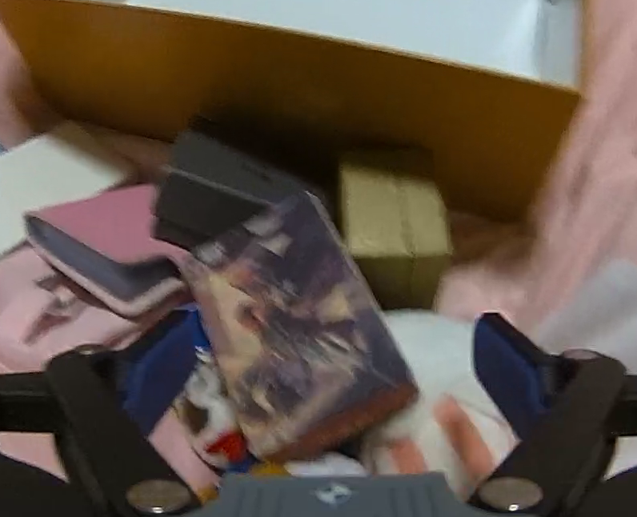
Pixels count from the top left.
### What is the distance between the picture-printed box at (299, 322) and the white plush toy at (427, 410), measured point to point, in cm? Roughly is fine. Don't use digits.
Six centimetres

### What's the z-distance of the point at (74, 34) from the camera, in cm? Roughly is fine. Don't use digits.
Twenty-seven centimetres

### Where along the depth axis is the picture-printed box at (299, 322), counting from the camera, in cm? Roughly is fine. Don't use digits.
Twenty-two centimetres

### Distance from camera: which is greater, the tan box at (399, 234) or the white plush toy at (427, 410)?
The tan box

